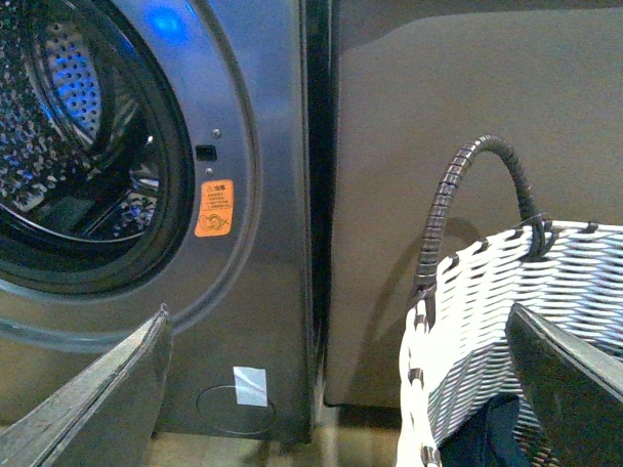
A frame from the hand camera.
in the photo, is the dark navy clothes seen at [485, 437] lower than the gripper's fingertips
Yes
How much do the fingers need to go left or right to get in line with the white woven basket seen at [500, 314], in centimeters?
Right 17.0cm
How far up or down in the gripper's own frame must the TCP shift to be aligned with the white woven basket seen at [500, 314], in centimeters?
Down 17.5cm
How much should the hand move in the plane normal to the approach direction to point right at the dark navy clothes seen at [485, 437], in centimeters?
Right 18.6cm, then down 32.6cm
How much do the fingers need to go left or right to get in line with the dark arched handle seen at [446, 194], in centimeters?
Right 8.0cm
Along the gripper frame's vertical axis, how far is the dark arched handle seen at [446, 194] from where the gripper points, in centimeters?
Down 3.3cm
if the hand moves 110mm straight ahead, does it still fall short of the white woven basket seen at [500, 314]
Yes
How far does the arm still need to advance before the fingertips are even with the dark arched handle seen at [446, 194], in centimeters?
14.0cm
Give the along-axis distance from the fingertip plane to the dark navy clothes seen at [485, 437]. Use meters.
0.174m
